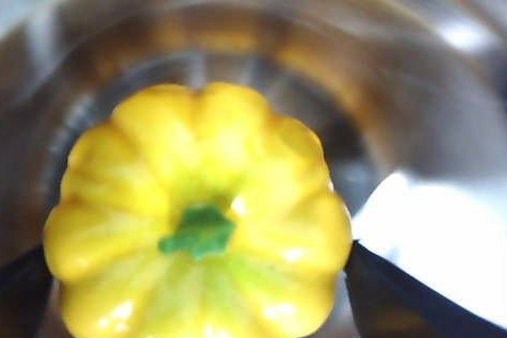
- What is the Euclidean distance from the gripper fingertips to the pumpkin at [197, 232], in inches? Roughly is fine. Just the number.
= 1
